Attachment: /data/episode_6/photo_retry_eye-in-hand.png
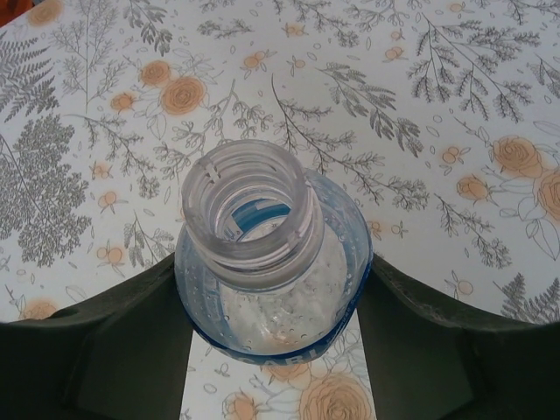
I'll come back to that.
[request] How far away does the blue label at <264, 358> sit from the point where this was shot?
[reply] 10.9 cm
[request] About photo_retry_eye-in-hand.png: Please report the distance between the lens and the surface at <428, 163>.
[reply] 23.6 cm
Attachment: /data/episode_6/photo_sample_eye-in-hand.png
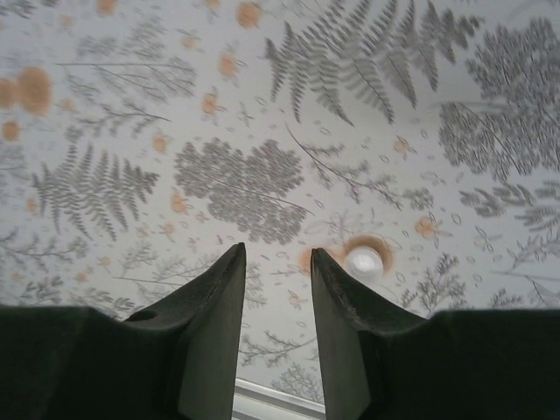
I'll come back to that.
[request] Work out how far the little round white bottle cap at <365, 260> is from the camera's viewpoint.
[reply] 28.4 cm
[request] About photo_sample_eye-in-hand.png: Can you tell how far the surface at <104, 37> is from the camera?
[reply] 31.5 cm
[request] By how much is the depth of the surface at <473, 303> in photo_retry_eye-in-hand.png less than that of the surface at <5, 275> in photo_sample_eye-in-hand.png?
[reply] 20.7 cm
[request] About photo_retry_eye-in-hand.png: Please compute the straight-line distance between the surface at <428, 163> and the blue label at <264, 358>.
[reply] 18.3 cm
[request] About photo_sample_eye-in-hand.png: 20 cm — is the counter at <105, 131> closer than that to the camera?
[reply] no
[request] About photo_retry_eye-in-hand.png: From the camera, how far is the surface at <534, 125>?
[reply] 23.4 cm
